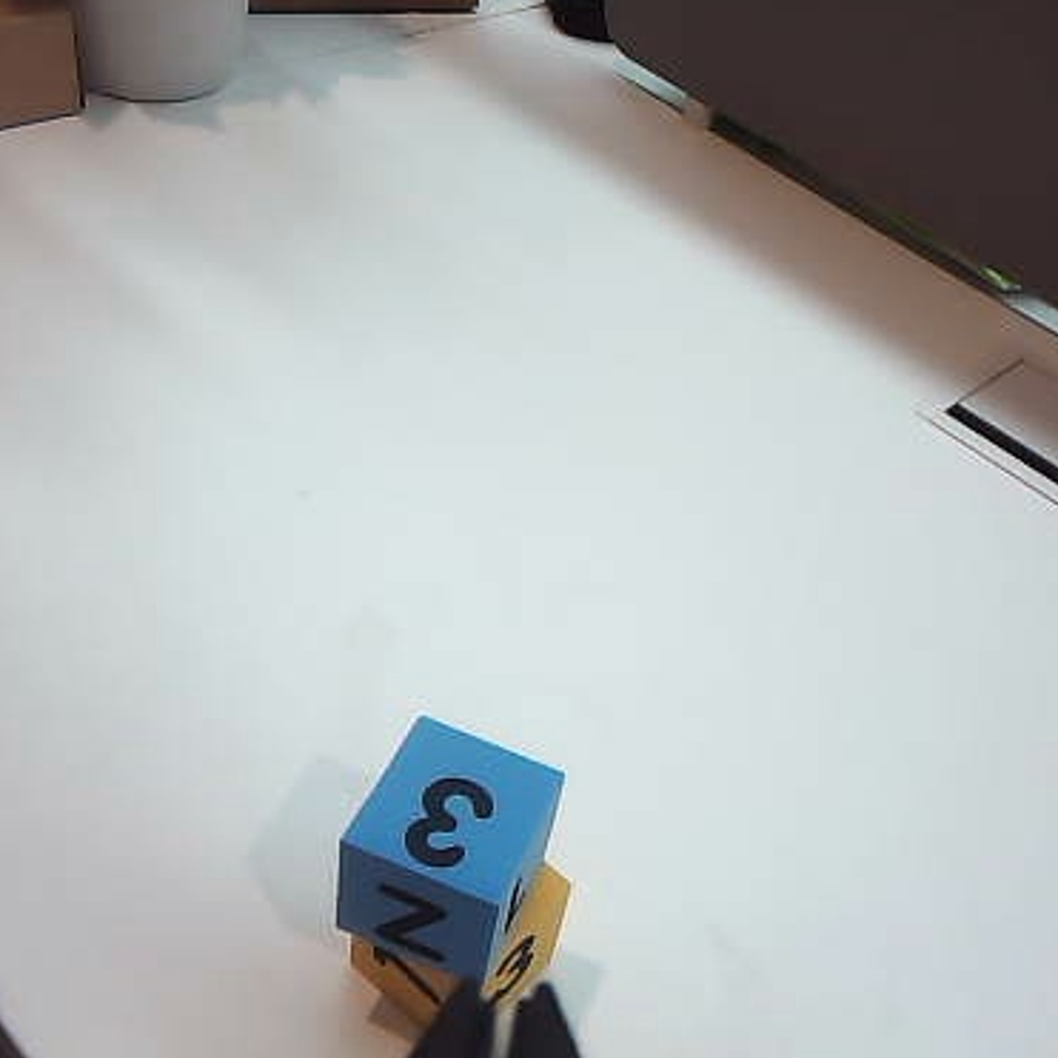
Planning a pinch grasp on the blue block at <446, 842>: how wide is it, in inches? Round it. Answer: 2 in
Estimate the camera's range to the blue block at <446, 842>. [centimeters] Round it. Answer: 37 cm
